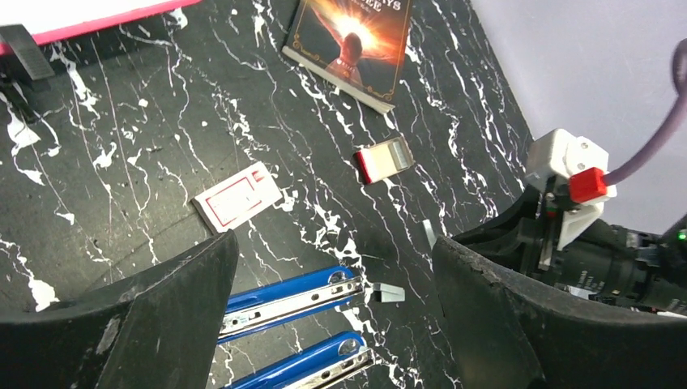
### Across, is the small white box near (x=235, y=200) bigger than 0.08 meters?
No

